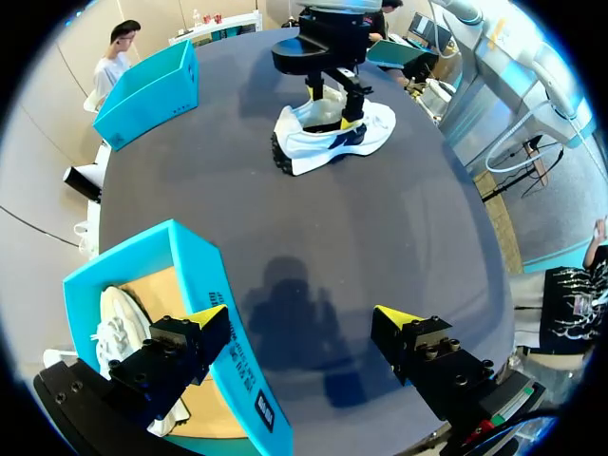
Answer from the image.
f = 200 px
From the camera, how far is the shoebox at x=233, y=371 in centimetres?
17.4
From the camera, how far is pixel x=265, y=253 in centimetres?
31.9
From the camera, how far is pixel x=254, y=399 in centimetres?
18.0
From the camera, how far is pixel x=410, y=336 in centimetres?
6.6
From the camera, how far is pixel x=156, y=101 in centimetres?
32.5
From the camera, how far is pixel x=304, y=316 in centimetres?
29.4
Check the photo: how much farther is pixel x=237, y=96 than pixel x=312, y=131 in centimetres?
8.3
